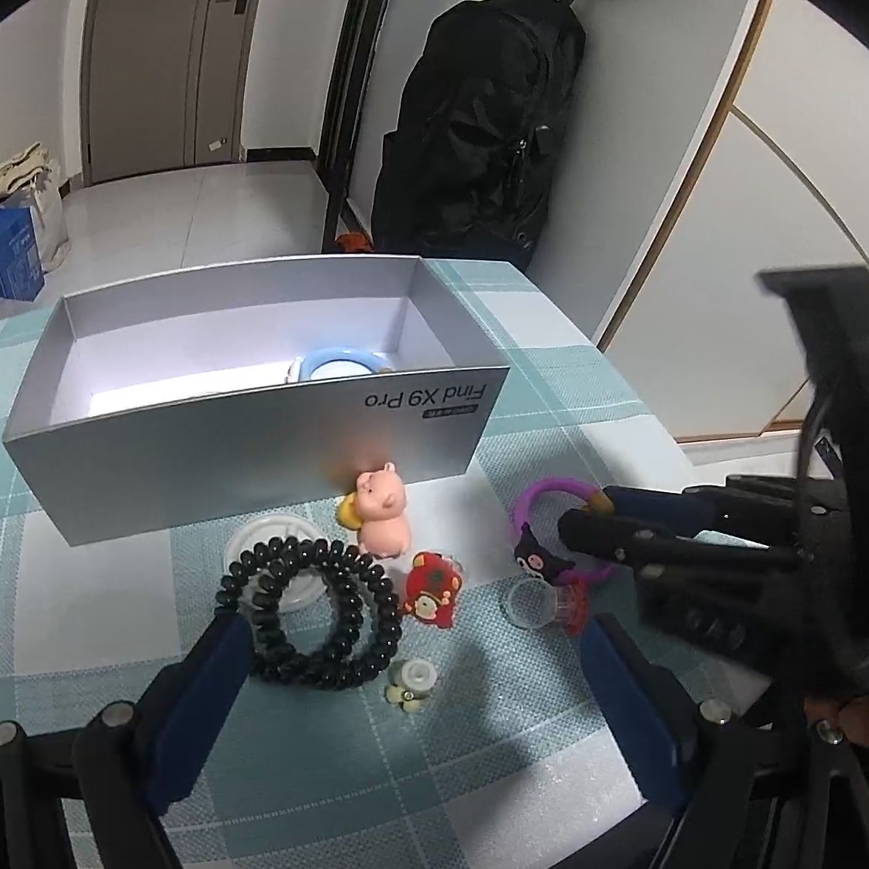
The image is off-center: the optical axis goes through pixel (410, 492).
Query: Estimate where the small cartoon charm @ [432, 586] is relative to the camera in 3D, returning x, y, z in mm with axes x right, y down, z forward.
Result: (6, 29, 155)
